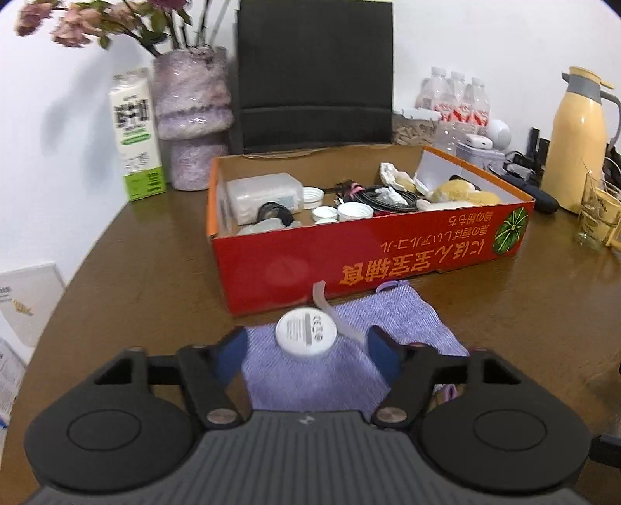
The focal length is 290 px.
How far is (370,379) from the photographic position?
0.521 feet

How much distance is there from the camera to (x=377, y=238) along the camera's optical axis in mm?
197

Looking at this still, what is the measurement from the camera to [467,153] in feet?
1.630

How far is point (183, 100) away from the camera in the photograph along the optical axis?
13.63 inches

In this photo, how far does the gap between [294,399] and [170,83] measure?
42.7 cm

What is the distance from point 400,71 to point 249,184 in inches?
16.55

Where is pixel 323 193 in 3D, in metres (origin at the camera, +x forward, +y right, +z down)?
(0.367, 0.020, -0.086)

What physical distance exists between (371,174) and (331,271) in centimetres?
25.9

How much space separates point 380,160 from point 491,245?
0.219 metres

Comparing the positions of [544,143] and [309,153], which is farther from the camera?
[544,143]

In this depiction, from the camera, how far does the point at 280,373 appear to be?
0.164 m

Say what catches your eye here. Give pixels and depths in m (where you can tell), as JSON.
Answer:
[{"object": "red cardboard box", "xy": [373, 253], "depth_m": 0.205}, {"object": "translucent strap", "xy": [345, 329], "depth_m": 0.190}, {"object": "yellow flask", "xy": [578, 144]}, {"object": "purple cloth pouch", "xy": [392, 315], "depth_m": 0.197}]

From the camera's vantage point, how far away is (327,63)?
1.214 feet

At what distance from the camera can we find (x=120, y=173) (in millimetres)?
486

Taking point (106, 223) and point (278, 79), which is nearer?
point (278, 79)

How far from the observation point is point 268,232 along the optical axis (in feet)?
0.565

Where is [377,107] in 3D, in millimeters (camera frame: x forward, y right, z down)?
(418, 113, -249)

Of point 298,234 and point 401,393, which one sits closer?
point 401,393
